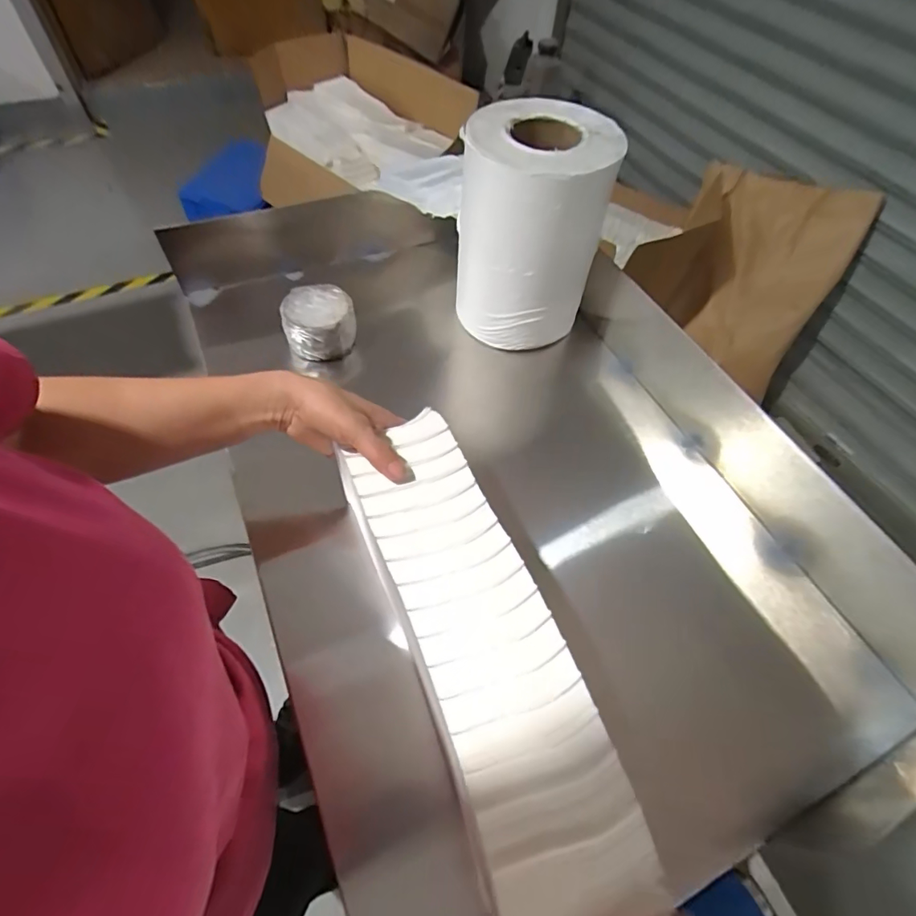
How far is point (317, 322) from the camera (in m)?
0.601
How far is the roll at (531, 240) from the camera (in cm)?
59.7
